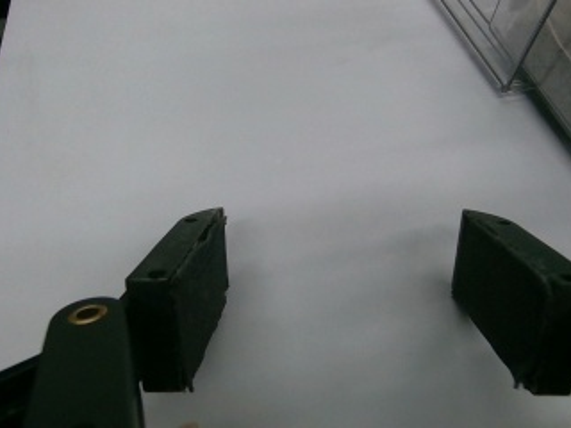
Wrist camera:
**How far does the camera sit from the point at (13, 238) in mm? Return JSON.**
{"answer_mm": 124}

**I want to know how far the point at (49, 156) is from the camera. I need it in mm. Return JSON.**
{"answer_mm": 140}

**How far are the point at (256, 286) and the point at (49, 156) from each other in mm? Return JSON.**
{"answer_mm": 91}

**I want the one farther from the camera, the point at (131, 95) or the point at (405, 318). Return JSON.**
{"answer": "point at (131, 95)"}

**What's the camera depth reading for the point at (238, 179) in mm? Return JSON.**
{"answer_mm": 130}

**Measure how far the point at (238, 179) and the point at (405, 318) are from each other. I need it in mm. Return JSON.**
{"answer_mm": 68}

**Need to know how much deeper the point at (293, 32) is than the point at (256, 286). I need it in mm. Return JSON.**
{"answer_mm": 56}

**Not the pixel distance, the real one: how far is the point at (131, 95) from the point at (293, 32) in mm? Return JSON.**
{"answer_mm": 72}

